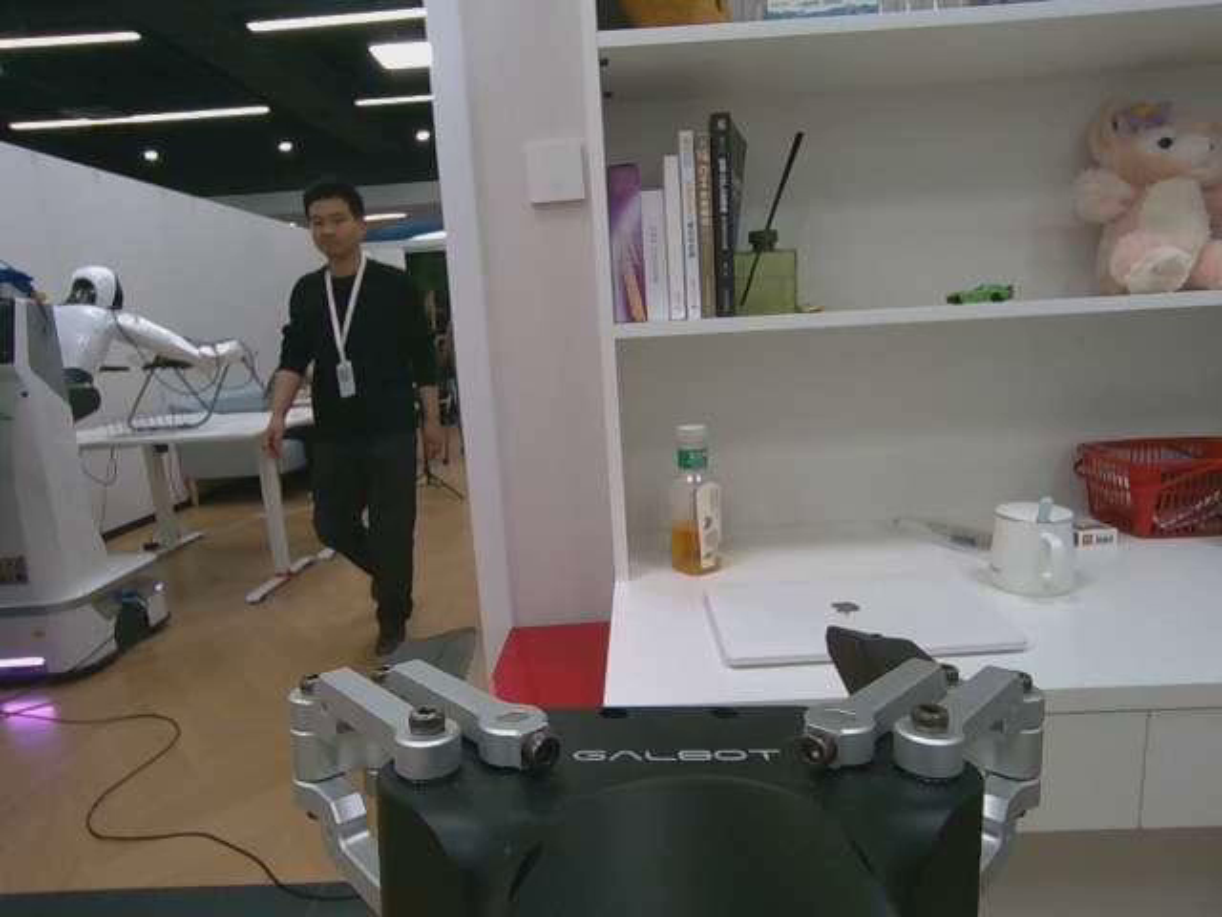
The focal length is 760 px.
The physical width of the bottle comes out to 6.7 cm.
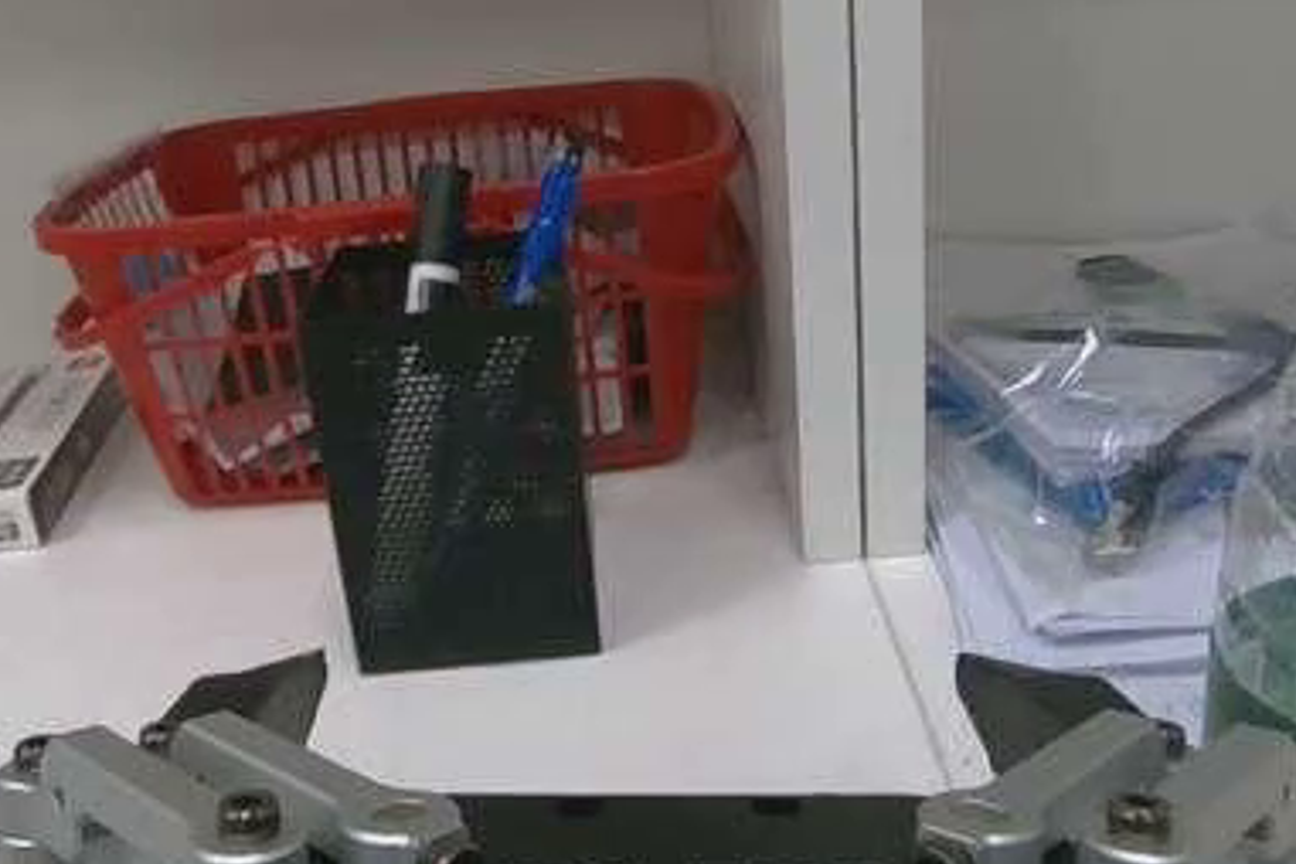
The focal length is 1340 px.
The physical width of the black pen holder comes out to 6.9 cm.
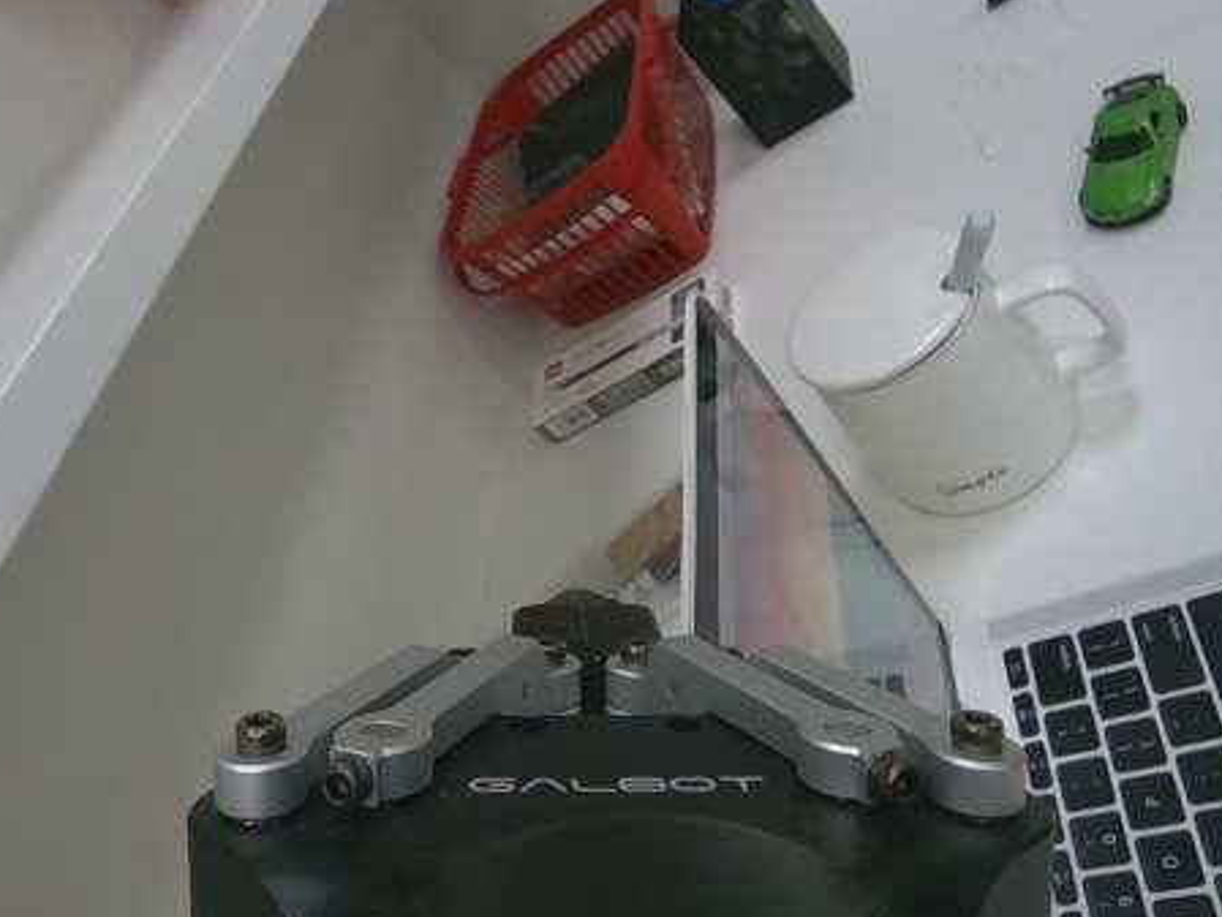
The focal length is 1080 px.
The physical width of the white mug comes out to 10.4 cm.
